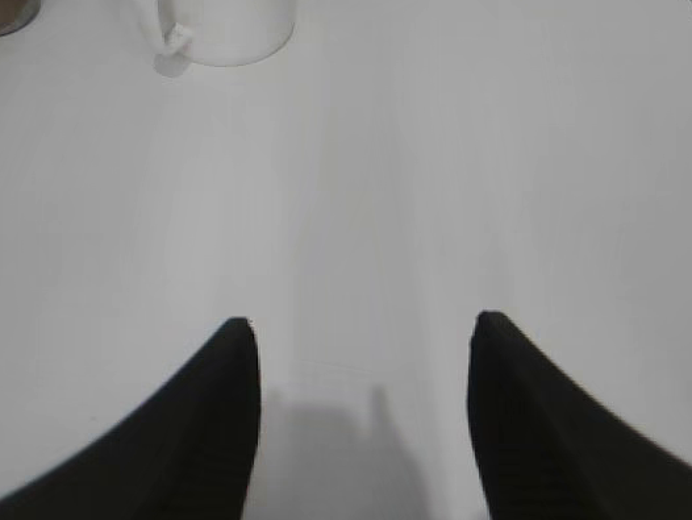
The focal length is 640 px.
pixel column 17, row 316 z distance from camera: 31.8cm
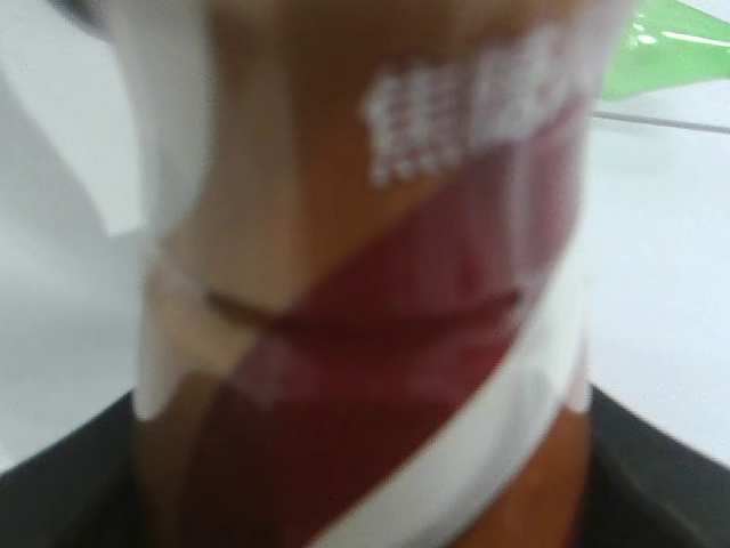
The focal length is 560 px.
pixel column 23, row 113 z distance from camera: 15.5cm
